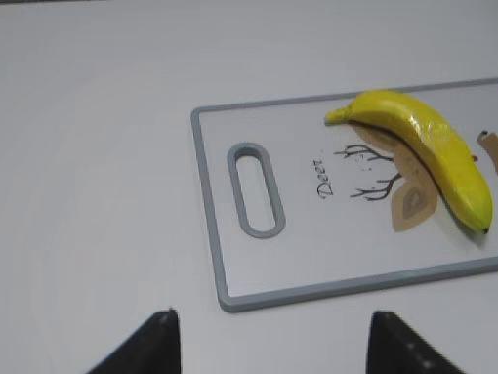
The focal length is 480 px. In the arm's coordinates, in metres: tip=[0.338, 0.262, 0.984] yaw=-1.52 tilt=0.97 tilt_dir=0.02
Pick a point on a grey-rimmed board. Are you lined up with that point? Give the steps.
Grey-rimmed board: pixel (233, 264)
Going straight down, the gripper lands: below the picture
Error right in the picture: about -0.017 m
Error up in the picture: about 0.153 m
Picture right, in the arm's axes = (cos(yaw), sin(yaw)) = (cos(-1.52), sin(-1.52)) = (0.051, -0.999)
Picture up, in the arm's axes = (-sin(yaw), cos(yaw)) = (0.999, 0.051)
Move = error right * picture right + error up * picture up = -0.017 * (0.051, -0.999) + 0.153 * (0.999, 0.051) = (0.152, 0.025) m
Target = tip + move = (0.338, 0.262) + (0.152, 0.025) = (0.490, 0.287) m
Distance to move = sqrt(0.152^2 + 0.025^2) = 0.154 m
Lined up (within 0.02 m)? 0.154 >= 0.02, so no
